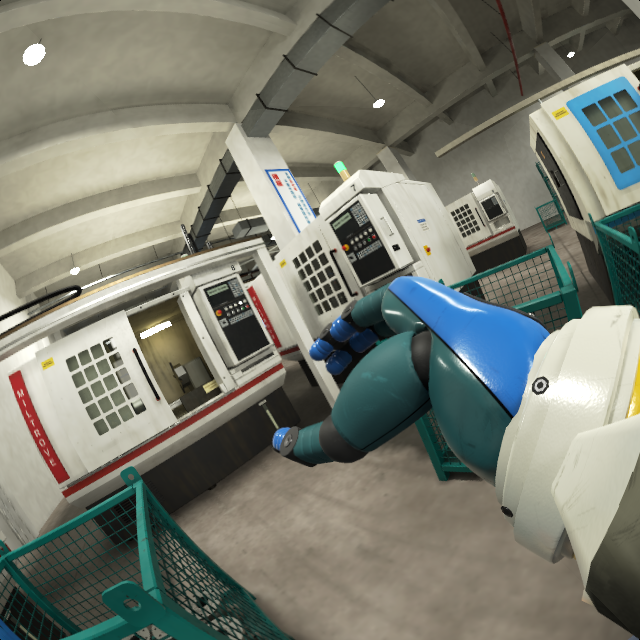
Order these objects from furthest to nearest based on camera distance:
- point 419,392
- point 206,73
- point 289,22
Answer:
point 206,73, point 289,22, point 419,392

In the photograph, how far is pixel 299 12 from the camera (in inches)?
117.67

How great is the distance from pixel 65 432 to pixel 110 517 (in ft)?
2.915

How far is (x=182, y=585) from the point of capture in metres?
0.348

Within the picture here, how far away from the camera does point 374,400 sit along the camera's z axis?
0.084 metres

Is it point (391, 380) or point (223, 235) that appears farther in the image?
point (223, 235)

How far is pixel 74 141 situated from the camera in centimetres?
295.7

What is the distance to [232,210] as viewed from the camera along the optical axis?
38.746ft

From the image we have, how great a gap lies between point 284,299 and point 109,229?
9.258 m

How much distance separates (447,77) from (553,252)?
470.98 inches

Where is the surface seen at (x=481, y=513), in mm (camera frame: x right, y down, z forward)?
(705, 845, 828)

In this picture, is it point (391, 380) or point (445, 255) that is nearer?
point (391, 380)

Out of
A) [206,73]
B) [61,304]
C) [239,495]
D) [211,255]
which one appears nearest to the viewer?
[61,304]

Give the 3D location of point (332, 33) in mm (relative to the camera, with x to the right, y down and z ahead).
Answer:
(234, -5357, 3053)

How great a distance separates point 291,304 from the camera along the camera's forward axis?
107.97 inches

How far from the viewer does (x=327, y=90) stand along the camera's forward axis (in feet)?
21.398

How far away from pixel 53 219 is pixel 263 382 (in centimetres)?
792.2

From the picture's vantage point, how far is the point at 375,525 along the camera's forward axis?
109.4cm

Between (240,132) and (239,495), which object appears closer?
(239,495)

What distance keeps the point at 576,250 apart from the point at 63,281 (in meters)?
16.112

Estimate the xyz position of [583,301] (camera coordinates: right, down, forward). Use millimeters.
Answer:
(2604, -183, 1789)

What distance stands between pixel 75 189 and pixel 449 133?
16.021 m

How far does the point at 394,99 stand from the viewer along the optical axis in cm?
809.3
